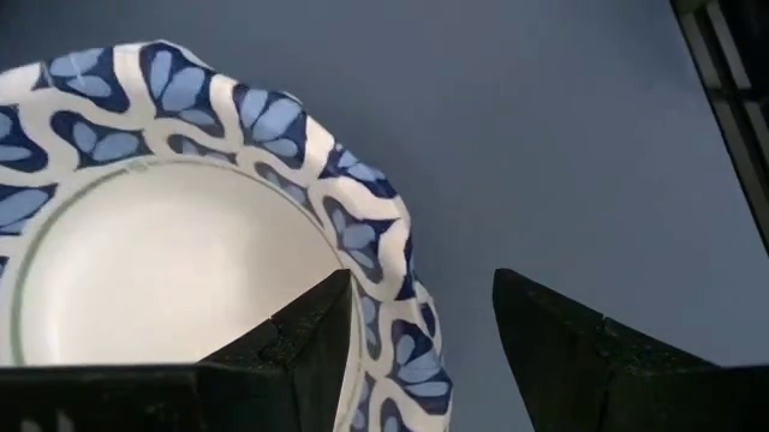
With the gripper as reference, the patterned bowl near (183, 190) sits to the left.
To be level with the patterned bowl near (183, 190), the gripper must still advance 0.047 m.
